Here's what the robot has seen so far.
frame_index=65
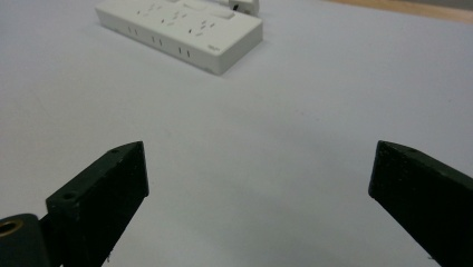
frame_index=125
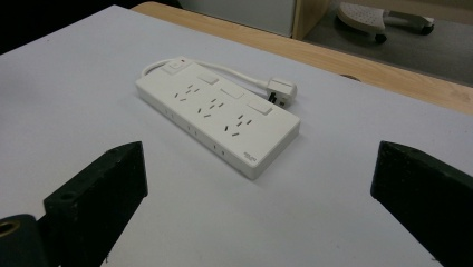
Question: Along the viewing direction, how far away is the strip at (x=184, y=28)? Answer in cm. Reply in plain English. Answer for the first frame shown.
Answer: The camera is 27.2 cm from the strip at (x=184, y=28).

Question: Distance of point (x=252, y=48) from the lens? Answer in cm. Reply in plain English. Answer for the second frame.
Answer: The depth is 42.1 cm.

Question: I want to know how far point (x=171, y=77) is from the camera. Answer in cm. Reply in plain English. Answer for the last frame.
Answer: I'd say 33.5 cm.

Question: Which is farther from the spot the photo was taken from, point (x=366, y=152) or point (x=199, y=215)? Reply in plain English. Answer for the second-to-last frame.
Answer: Farther: point (x=366, y=152)

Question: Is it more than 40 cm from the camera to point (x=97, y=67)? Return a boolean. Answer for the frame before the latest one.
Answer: False

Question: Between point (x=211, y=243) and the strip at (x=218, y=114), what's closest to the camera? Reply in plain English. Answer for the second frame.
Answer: That would be point (x=211, y=243).

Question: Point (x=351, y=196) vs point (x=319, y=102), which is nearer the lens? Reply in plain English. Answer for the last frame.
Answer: point (x=351, y=196)

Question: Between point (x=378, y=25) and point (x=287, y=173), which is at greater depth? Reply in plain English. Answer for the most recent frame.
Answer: The more distant is point (x=378, y=25).

